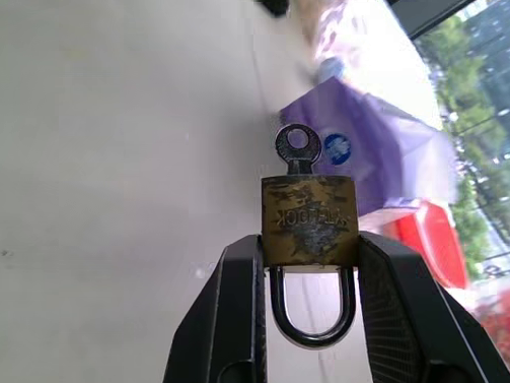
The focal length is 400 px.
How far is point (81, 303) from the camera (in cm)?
15.2
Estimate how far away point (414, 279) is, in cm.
7.2
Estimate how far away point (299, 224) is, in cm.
9.7
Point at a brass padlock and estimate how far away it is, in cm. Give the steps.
Pixel: (310, 230)
Endpoints: (262, 236), (357, 236)
Size in pixels = 357 - 262 = 95 px
Real size ≈ 2.3 cm
Distance = focal length × real size / size in pixels = 400 × 2.3 / 95 = 9.7 cm
